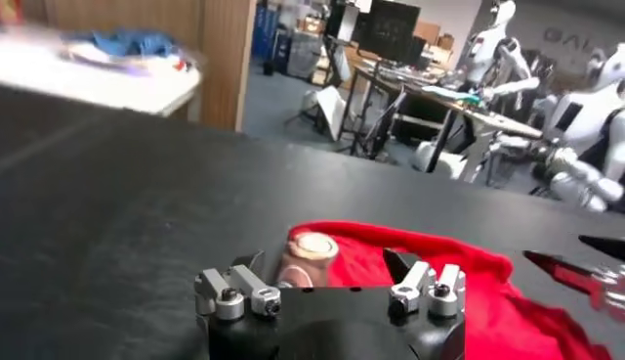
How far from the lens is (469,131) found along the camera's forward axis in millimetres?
2835

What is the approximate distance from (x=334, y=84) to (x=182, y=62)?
10.360 feet

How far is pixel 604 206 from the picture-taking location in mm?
1534

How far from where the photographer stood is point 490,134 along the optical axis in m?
1.659

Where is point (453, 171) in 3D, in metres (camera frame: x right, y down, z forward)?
(1.194, -0.081, 2.721)

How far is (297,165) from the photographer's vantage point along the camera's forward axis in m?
0.505

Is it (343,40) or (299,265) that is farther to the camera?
(343,40)

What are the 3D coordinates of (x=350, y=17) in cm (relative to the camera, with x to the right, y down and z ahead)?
(31.1, -138.6, 270.4)

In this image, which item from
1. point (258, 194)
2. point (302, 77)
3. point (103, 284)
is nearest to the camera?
point (103, 284)

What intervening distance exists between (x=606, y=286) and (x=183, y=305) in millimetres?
312

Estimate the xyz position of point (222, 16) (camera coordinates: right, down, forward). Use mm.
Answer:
(-291, -525, 1017)

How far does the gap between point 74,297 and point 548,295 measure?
454 mm

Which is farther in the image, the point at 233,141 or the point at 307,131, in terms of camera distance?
the point at 307,131

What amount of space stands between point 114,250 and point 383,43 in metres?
2.109

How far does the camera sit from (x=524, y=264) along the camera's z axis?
408 millimetres

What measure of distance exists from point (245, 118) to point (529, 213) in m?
2.950

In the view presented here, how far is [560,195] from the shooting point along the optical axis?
5.734 feet

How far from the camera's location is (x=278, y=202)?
39.6 centimetres

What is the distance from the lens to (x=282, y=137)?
2981 mm

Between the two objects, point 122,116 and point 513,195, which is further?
point 513,195

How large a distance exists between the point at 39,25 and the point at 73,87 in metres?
0.630

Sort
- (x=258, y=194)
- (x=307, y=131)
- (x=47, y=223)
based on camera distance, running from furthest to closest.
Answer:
(x=307, y=131) > (x=258, y=194) > (x=47, y=223)

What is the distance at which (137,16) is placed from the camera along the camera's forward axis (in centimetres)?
114.3
